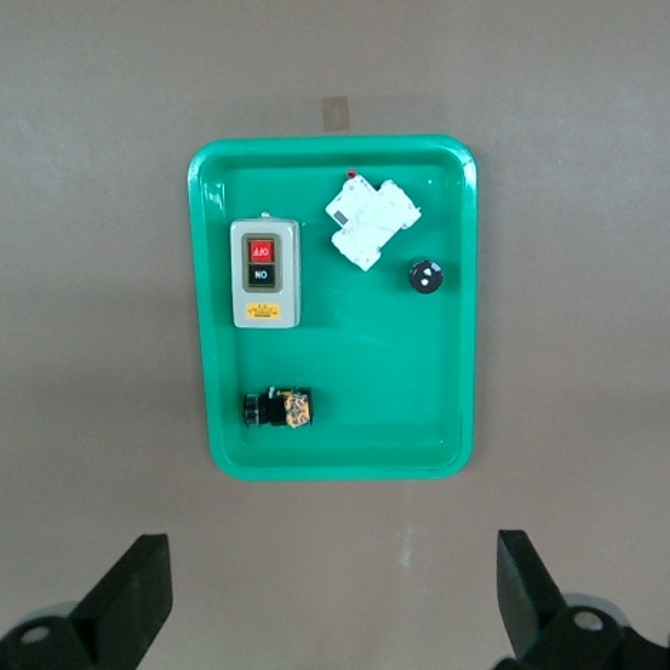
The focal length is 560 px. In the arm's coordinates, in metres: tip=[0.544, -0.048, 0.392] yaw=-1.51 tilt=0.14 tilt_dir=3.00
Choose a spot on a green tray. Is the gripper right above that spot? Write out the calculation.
Green tray: at (447, 269)
Where the gripper would land: (372, 305)
Error right in the picture ≈ 0.075 m
Error up in the picture ≈ 0.035 m
Picture right, in the arm's axes = (cos(yaw), sin(yaw)) = (cos(-1.51), sin(-1.51)) = (0.061, -0.998)
Picture up, in the arm's axes = (-sin(yaw), cos(yaw)) = (0.998, 0.061)
Move = error right * picture right + error up * picture up = 0.075 * (0.061, -0.998) + 0.035 * (0.998, 0.061) = (0.040, -0.073) m
Target = tip + move = (0.544, -0.048) + (0.040, -0.073) = (0.584, -0.121) m
Length of the move = sqrt(0.040^2 + (-0.073)^2) = 0.083 m
Lined up (within 0.02 m)? 0.083 >= 0.02, so no
